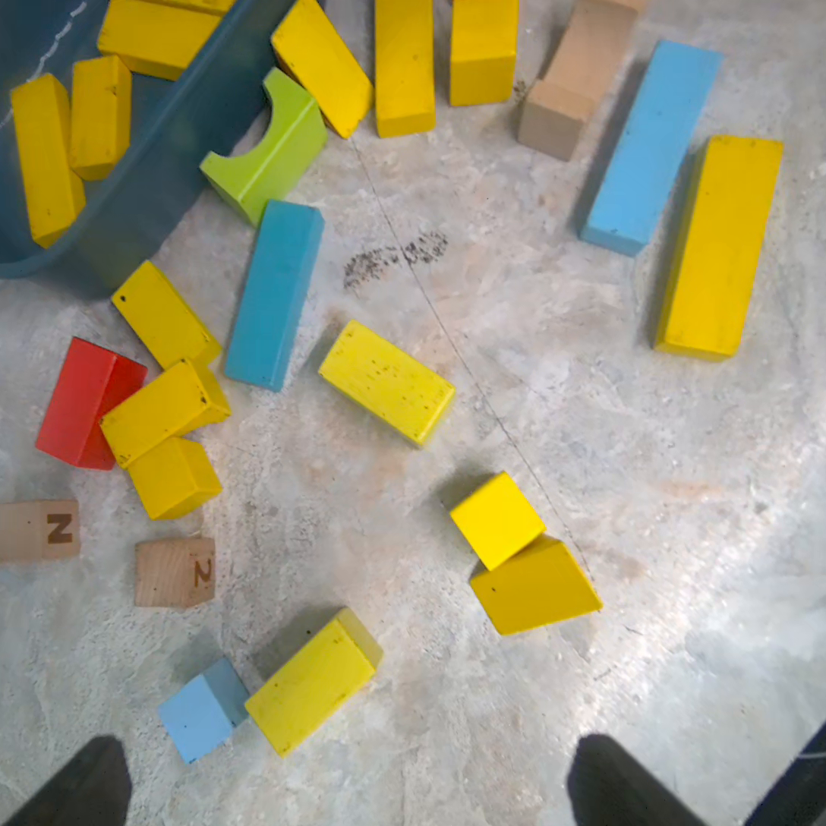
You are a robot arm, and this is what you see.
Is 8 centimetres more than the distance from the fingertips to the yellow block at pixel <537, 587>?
No.
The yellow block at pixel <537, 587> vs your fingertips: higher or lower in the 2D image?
Higher.
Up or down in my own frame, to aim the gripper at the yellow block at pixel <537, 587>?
Down.
